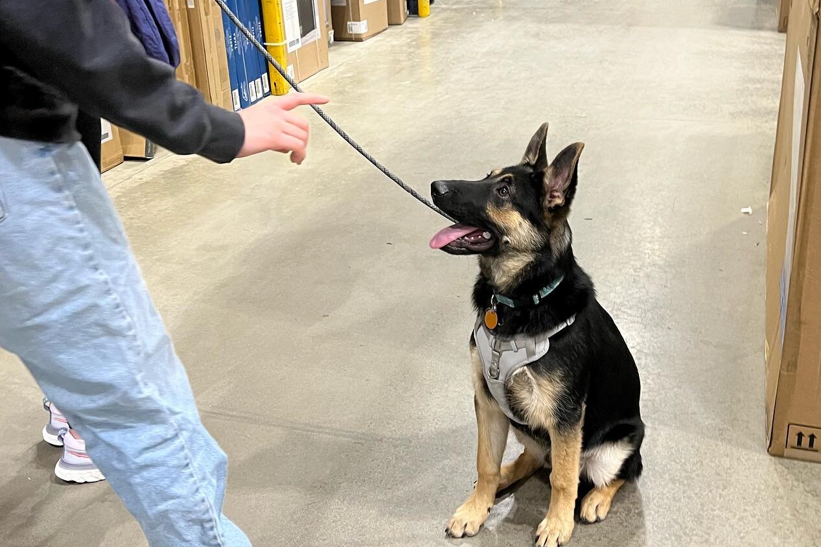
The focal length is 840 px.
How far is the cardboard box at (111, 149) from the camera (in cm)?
358.2
